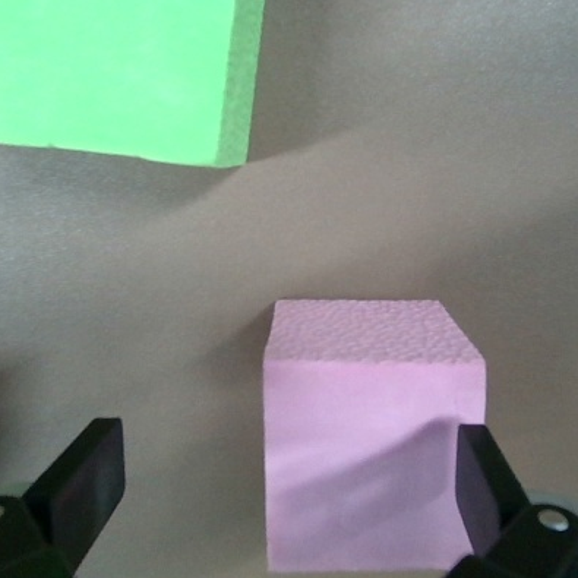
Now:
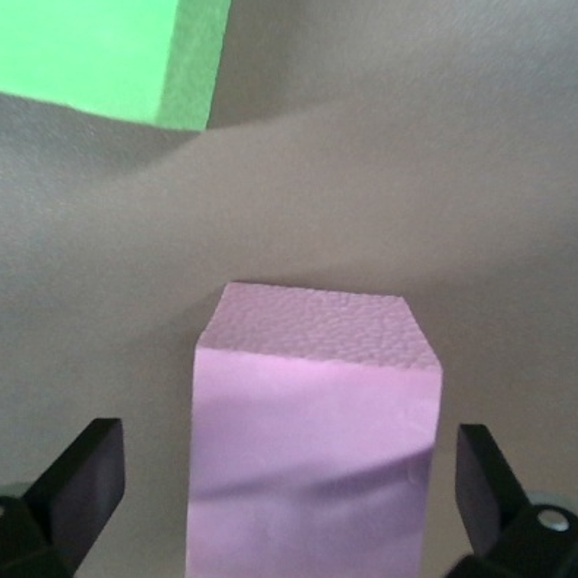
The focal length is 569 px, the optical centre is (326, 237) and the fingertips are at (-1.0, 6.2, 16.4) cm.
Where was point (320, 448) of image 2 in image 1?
[381, 443]
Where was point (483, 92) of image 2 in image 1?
[496, 106]
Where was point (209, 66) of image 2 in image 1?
[247, 106]
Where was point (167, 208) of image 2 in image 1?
[216, 237]
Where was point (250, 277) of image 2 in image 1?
[296, 293]
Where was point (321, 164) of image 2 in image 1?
[353, 185]
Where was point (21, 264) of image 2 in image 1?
[87, 299]
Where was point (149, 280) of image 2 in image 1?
[204, 304]
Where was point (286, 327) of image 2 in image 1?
[338, 335]
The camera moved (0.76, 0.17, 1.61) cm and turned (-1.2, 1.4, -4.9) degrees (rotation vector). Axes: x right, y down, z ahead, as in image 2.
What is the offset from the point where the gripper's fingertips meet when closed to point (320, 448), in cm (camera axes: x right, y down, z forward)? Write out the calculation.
In image 1: (381, 443)
Lens distortion: small
With the camera's turn undone = (381, 443) rotated by (1.2, -1.4, 4.9) degrees = (350, 433)
Shift in x = 350 - 320 = 30 px
Pixels from centre = 350 - 326 = 24 px
Depth = (focal length × move right - pixels from centre × move ahead) / shift = (569 × 0.76 - 24 × 1.61) / 30 = (432.44 - 38.64) / 30 = 393.8 / 30 = 13.1 cm
Right of the camera = (x - centre x) × depth / focal length = (320 - 326) × 13.1 / 569 = -0.1 cm
Down from the camera = (y - centre y) × depth / focal length = (448 - 237) × 13.1 / 569 = 4.9 cm
From the fingertips = (right, down, depth) - fingertips = (-0.1, 4.9, 13.1) - (-1.0, 6.2, 16.4) = (0.9, -1.3, -3.3) cm
Would closing now pinch that exact spot? maybe
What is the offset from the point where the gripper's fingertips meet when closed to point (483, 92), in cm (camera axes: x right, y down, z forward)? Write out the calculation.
In image 1: (496, 106)
Lens distortion: small
With the camera's turn undone = (496, 106) rotated by (1.2, -1.4, 4.9) degrees = (493, 109)
Shift in y = 109 - 92 = 17 px
Pixels from centre = 109 - 237 = -128 px
Depth = (focal length × move down - pixels from centre × move ahead) / shift = (569 × 0.17 - (-128) × 1.61) / 17 = (96.73 - (-206.08)) / 17 = 302.81 / 17 = 17.8 cm
Right of the camera = (x - centre x) × depth / focal length = (483 - 326) × 17.8 / 569 = 4.9 cm
Down from the camera = (y - centre y) × depth / focal length = (92 - 237) × 17.8 / 569 = -4.5 cm
From the fingertips = (right, down, depth) - fingertips = (4.9, -4.5, 17.8) - (-1.0, 6.2, 16.4) = (5.9, -10.7, 1.4) cm
Would closing now pinch that exact spot? no
